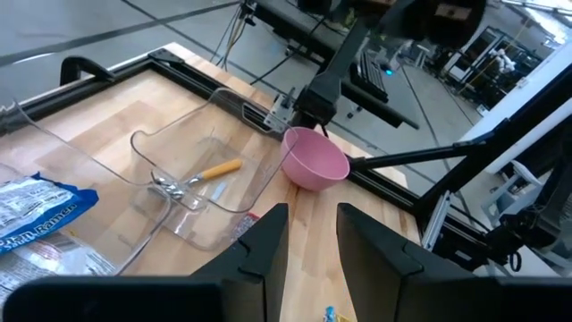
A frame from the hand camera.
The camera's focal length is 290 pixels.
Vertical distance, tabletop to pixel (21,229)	6 centimetres
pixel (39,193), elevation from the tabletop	6 centimetres
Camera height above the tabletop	37 centimetres
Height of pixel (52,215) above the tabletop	7 centimetres
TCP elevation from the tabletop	29 centimetres
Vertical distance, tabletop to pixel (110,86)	0 centimetres
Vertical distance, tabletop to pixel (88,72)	2 centimetres
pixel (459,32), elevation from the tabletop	36 centimetres
